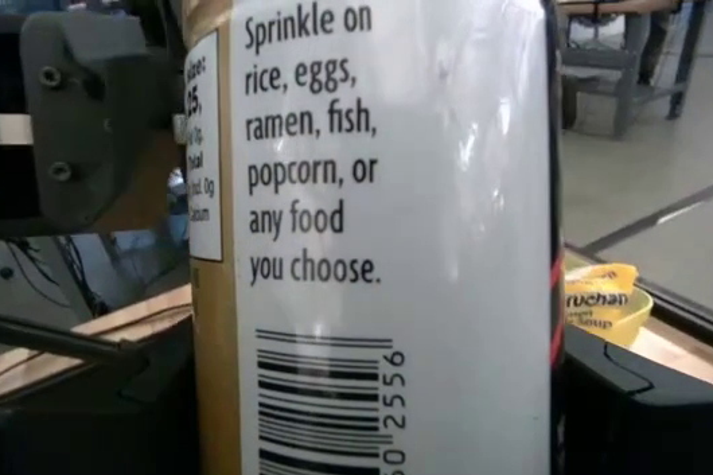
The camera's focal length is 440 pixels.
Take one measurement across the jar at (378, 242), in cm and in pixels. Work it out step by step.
True size ~ 5.6 cm
Endpoints: (190, 242), (560, 242)
Apparent size = 560 - 190 = 370 px
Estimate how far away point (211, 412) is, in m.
0.068
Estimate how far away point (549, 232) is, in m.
0.063
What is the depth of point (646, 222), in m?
2.092
